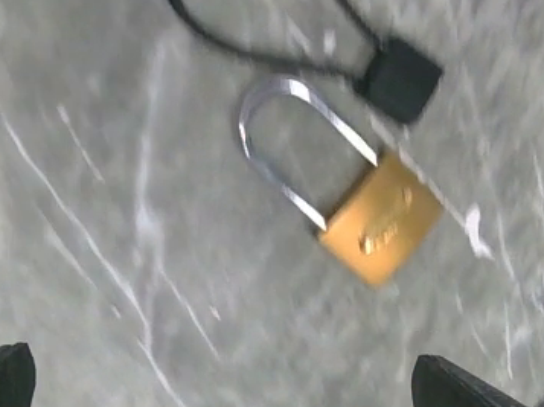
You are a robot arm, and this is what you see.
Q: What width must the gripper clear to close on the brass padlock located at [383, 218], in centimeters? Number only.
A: 4.7
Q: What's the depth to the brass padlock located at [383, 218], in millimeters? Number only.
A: 330
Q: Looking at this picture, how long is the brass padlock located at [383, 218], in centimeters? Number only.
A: 11.7
